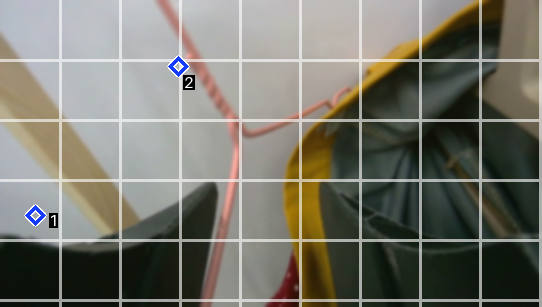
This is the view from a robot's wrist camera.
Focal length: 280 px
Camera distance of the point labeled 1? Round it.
33 centimetres

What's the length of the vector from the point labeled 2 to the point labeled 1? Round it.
26 centimetres

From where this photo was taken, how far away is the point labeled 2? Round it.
28 centimetres

